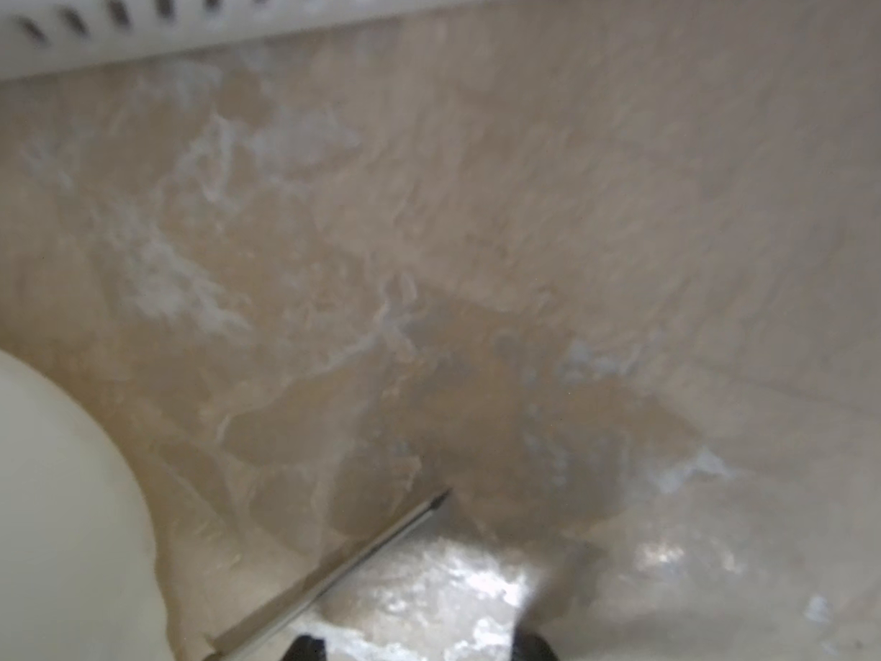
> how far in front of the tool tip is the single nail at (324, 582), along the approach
Moving straight along its axis, the tool tip reaches the level of the single nail at (324, 582) after 1.0 cm.
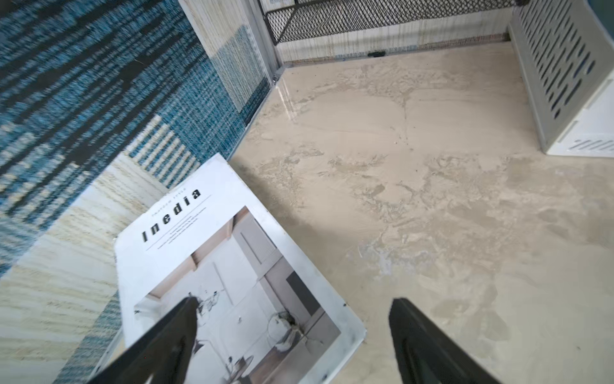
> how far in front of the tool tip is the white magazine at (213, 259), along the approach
Moving straight along its axis, the tool tip reaches the level of the white magazine at (213, 259) after 10.1 cm.
